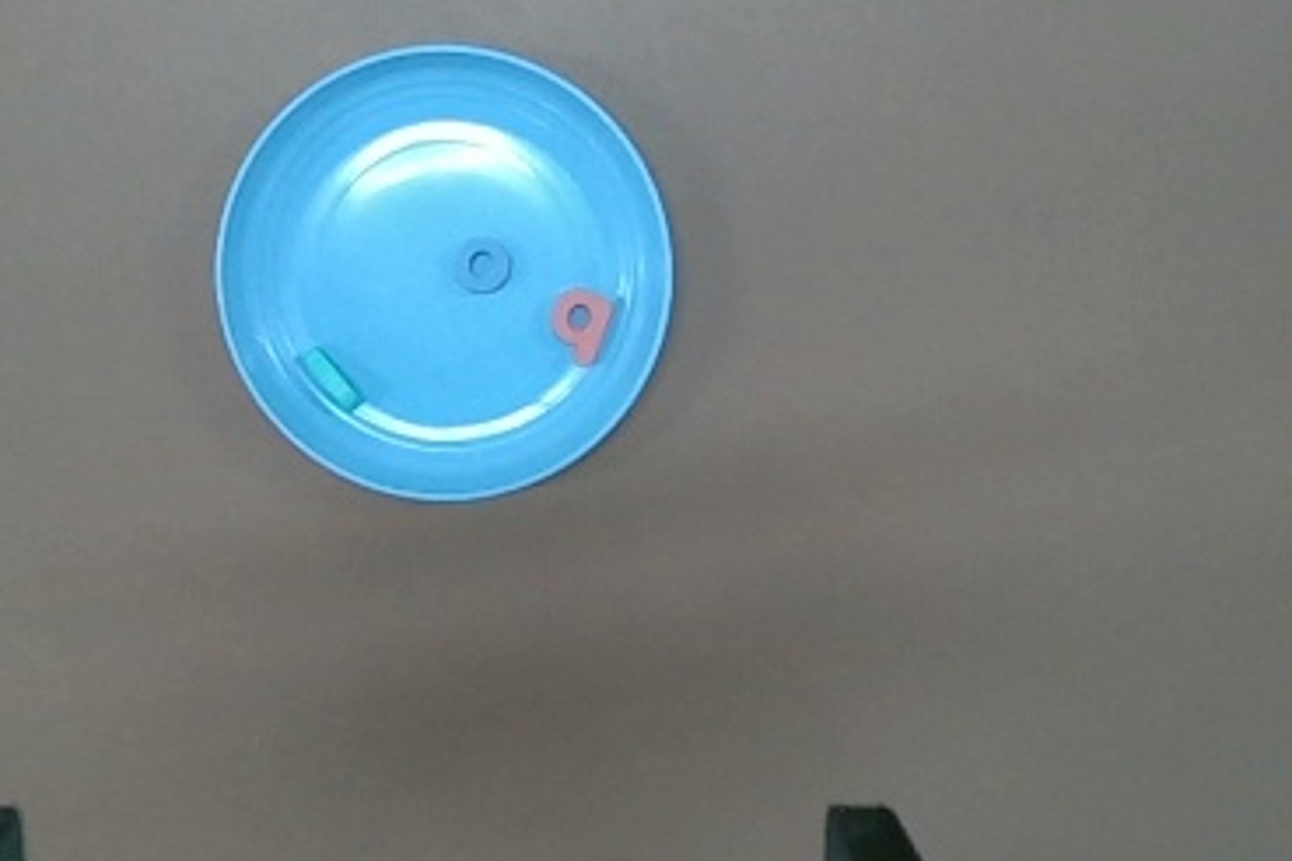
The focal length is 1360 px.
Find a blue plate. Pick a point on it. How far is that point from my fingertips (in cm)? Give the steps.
Where the fingertips would meet: at (430, 836), depth ≈ 16.4 cm
Blue plate: at (446, 257), depth ≈ 60.3 cm
Ahead = object depth - fingertip depth = 60.3 - 16.4 = 43.9 cm
Right of the fingertips ≈ -2.0 cm
Down from the fingertips ≈ -9.1 cm
Straight-line distance = √(ahead² + right² + down²) = √(43.9² + (-2.0)² + (-9.1)²) = 44.9 cm
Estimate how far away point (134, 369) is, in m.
0.616
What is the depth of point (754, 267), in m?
0.606
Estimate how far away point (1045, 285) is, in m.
0.604
